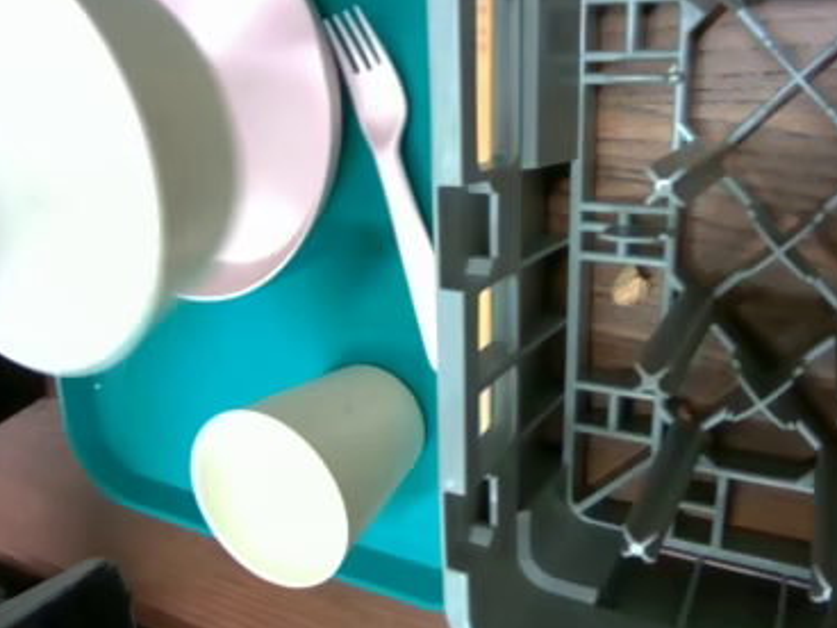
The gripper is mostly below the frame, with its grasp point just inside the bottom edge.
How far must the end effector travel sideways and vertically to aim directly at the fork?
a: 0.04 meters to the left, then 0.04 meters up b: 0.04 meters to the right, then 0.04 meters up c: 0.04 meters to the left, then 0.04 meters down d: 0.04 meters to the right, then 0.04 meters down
a
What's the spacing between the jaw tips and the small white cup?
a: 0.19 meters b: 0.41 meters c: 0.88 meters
a
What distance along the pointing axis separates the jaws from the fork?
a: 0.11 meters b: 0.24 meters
b
